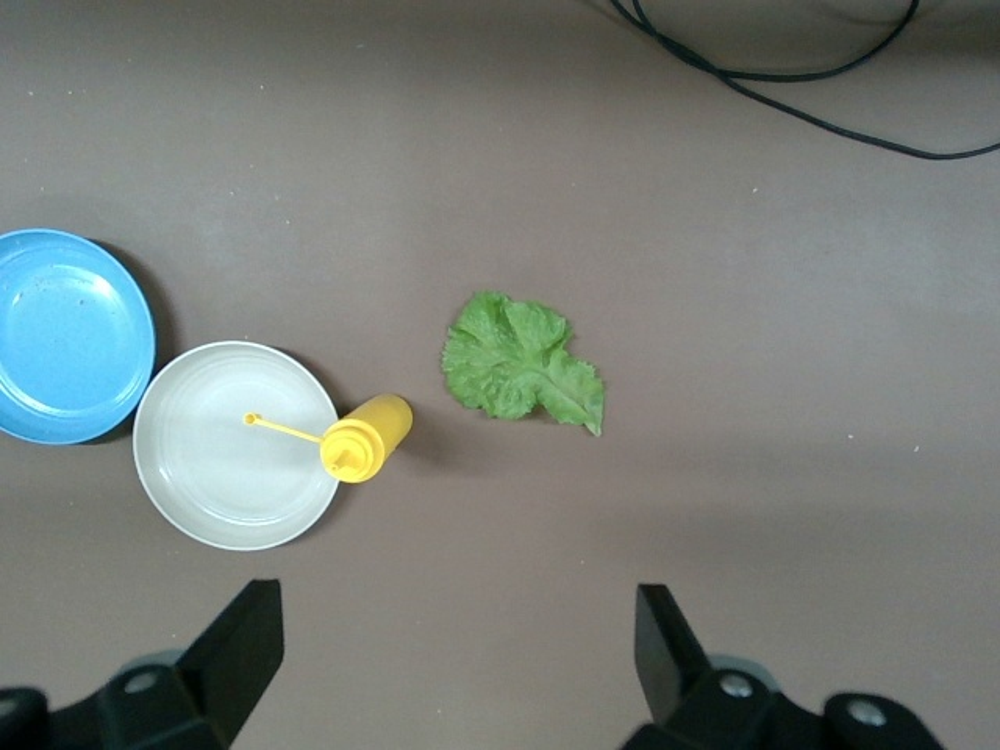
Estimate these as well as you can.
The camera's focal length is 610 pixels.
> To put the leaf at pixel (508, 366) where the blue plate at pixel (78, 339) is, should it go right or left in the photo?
Left.
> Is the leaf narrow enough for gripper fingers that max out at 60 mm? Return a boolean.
False
